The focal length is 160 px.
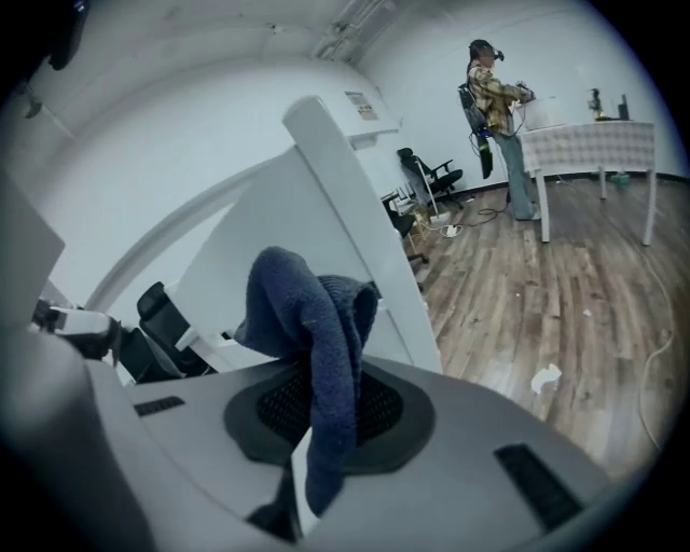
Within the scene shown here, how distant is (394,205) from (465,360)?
1281 mm

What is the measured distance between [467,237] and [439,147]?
181.9 centimetres

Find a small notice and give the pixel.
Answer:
(361, 105)

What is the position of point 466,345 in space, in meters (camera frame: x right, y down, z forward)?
(0.591, 0.328, 0.617)

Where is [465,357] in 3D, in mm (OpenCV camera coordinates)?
(560, 366, 579)

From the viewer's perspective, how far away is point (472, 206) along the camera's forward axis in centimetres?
170.4

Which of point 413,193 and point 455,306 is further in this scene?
point 413,193

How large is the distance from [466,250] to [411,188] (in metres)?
1.610

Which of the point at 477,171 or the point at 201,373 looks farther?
the point at 477,171

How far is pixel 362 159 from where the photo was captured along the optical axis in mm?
1887

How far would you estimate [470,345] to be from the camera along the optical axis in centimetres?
60.3

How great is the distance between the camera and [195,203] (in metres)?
0.997

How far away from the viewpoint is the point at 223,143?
0.972 metres

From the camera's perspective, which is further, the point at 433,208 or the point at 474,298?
the point at 433,208

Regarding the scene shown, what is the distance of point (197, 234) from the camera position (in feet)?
3.509

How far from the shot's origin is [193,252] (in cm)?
106.5

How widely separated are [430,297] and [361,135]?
84.28 inches

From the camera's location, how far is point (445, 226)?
164.1cm
